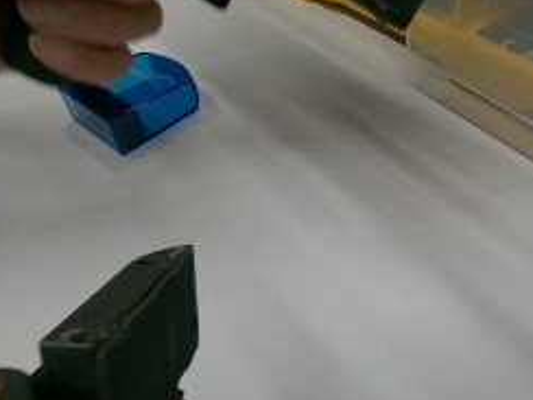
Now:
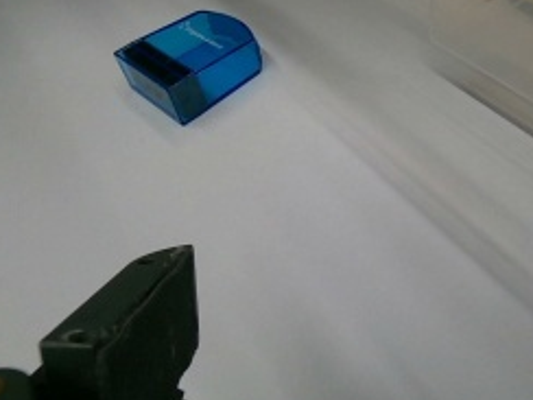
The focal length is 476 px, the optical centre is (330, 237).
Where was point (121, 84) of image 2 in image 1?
[64, 120]
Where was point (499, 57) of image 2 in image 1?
[409, 102]
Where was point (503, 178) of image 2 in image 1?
[408, 202]
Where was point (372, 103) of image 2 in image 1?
[298, 138]
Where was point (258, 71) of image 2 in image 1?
[195, 108]
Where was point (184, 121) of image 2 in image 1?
[123, 151]
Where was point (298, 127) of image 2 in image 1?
[230, 158]
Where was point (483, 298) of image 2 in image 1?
[388, 303]
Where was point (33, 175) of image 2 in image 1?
out of view
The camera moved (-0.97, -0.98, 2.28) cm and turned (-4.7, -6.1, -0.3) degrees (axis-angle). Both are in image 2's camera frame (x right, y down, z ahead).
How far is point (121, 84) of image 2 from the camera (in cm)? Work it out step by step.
Match in image 1: (64, 120)
Lens distortion: small
Corrected for the turn = (64, 120) rotated by (4.7, 6.1, 0.3) degrees = (122, 84)
Disparity in x = 122 − 121 = 1 px, too small to triangulate
Estimated depth ≈ 25.5 cm
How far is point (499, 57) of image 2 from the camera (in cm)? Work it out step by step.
Match in image 1: (409, 102)
Lens distortion: small
Corrected for the turn = (409, 102) rotated by (4.7, 6.1, 0.3) degrees = (466, 55)
Disparity in x = 466 − 499 = -33 px
Pixels from centre = 466 − 330 = 136 px
Depth = (focal length × move right − pixels from centre × move ahead) ÷ disparity = (476 × (-0.97) − 136 × 2.28) ÷ (-33) = (-461.72 − 310.08) ÷ (-33) = -771.8 ÷ (-33) = 23.4 cm
